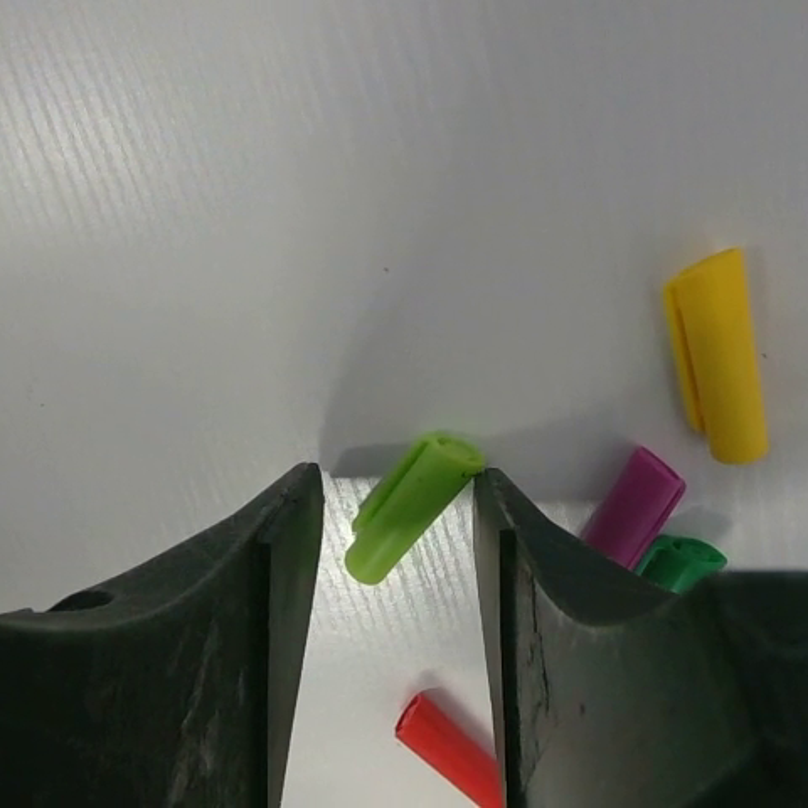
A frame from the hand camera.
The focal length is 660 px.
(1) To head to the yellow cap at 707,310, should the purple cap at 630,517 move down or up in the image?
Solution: up
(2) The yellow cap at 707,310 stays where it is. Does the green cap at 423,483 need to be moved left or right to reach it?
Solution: right
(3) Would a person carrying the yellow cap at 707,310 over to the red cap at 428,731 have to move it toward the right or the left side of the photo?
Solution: left
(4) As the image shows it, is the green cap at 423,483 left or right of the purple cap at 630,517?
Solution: left
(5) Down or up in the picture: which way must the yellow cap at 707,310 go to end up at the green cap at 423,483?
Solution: down
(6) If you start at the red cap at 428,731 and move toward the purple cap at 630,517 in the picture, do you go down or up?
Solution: up
